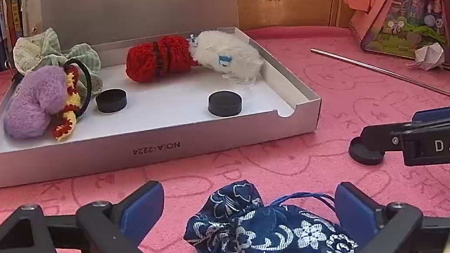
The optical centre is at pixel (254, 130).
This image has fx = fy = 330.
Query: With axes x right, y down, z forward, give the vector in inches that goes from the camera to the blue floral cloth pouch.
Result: (0.1, 2.5, 6.1)
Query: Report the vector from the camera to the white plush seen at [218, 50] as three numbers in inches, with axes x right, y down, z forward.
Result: (-1.4, -2.7, 14.0)
